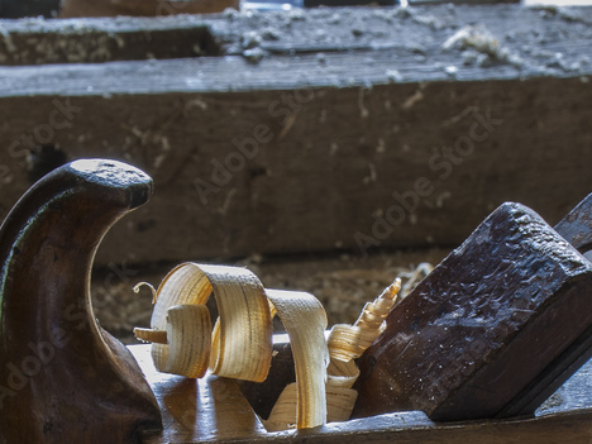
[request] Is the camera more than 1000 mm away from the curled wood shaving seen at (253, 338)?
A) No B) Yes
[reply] A
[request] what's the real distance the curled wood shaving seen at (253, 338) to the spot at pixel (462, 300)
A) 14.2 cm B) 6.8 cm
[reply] B
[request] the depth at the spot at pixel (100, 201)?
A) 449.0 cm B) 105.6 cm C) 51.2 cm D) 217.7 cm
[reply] C
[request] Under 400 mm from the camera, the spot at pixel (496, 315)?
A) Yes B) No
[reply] B
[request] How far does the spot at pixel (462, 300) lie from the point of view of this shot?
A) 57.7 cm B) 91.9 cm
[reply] A
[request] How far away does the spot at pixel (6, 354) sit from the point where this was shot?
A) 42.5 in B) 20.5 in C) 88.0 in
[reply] B
